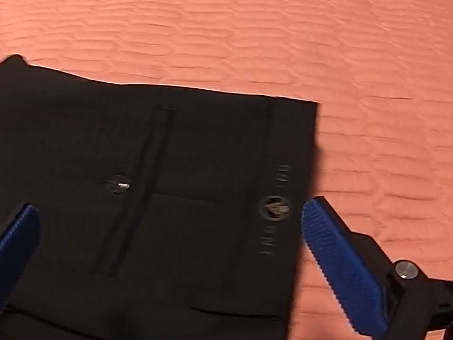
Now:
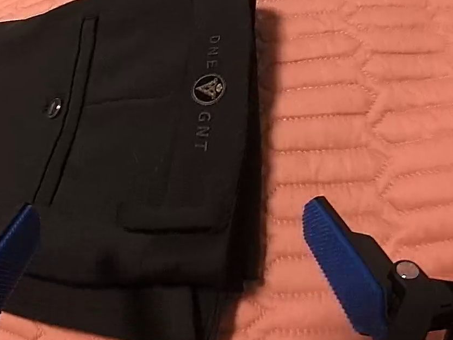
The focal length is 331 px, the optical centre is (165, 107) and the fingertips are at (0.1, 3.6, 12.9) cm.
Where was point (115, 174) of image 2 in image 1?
[181, 263]
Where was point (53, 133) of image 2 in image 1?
[116, 209]
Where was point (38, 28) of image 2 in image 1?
[101, 95]
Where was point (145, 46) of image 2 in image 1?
[216, 155]
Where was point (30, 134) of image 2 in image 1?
[89, 203]
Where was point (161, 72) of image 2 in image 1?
[231, 183]
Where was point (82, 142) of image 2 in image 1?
[149, 226]
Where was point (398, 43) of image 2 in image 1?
[406, 189]
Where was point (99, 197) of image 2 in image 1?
[163, 279]
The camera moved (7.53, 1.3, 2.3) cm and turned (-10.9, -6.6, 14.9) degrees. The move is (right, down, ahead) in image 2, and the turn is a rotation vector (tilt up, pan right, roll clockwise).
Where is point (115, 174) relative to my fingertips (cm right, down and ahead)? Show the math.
Match in image 1: (181, 263)
Lens distortion: large, but it has little effect on this depth
Corrected for the turn = (181, 263) rotated by (10.9, 6.6, -14.9) degrees = (247, 181)
Parallax in x = 247 - 115 = 132 px
Pixels from centre = 247 - 165 = 82 px
Depth = (focal length * move right - pixels from centre * move ahead) / parallax = (331 * 7.53 - 82 * 2.3) / 132 = (2492.43 - 188.6) / 132 = 2303.83 / 132 = 17.5 cm
Right of the camera = (x - centre x) * depth / focal length = (115 - 165) * 17.5 / 331 = -2.6 cm
Down from the camera = (y - centre y) * depth / focal length = (174 - 107) * 17.5 / 331 = 3.5 cm
Offset = (right, down, depth) - fingertips = (-2.6, 3.5, 17.5) - (0.1, 3.6, 12.9) = (-2.7, -0.1, 4.6) cm
Between the fingers? no
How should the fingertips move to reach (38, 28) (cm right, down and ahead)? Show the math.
Match in image 1: (101, 95)
Lens distortion: too large to triangulate
Depth by eye ~ 24.5 cm
Right of the camera ~ -10.1 cm
Down from the camera ~ -6.4 cm
Offset = (right, down, depth) - fingertips = (-10.1, -6.4, 24.5) - (0.1, 3.6, 12.9) = (-10.2, -10.0, 11.6) cm
Between the fingers? no
